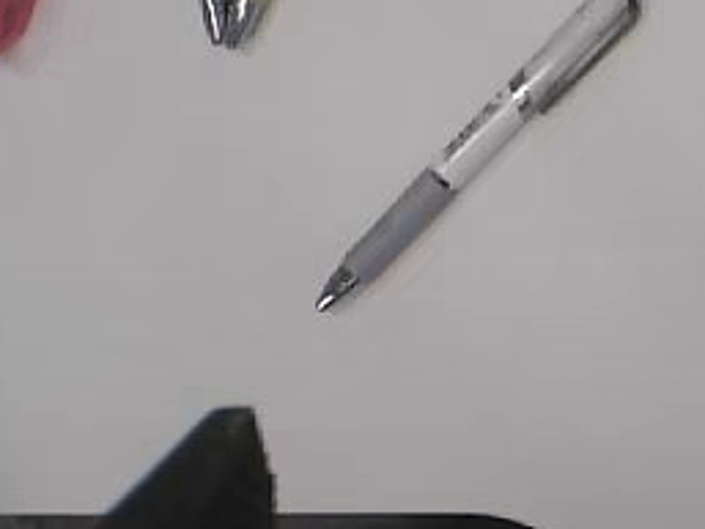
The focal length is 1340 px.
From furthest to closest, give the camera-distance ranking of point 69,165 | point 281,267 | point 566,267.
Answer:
point 69,165
point 281,267
point 566,267

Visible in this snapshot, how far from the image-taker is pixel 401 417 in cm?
41.1

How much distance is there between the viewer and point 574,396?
392mm

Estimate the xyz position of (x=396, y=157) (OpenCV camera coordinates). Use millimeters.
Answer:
(13, -33, 418)

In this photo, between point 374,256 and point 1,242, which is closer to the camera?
point 374,256

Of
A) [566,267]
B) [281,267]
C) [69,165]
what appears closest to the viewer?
[566,267]

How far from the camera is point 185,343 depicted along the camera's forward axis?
1.445 ft

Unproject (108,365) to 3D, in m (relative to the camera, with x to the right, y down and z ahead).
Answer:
(-0.077, 0.032, 0.450)

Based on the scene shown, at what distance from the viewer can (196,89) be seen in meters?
0.446

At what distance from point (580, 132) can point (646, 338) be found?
0.064m

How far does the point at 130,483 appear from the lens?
0.444 metres

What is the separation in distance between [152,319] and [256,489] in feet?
1.101

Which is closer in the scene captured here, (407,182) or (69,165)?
(407,182)

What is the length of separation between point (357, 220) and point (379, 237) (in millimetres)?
16

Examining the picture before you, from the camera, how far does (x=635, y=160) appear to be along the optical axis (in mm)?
390

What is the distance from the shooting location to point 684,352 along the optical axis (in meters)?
0.380

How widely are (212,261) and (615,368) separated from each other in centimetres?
13.4

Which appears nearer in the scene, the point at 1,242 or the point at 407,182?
the point at 407,182

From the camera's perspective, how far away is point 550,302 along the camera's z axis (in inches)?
15.60

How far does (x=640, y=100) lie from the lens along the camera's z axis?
1.280 ft

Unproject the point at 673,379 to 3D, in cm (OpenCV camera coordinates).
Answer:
(9.2, 3.3, 38.1)

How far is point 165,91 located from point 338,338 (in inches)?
4.01

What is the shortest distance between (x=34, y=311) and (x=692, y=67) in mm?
228
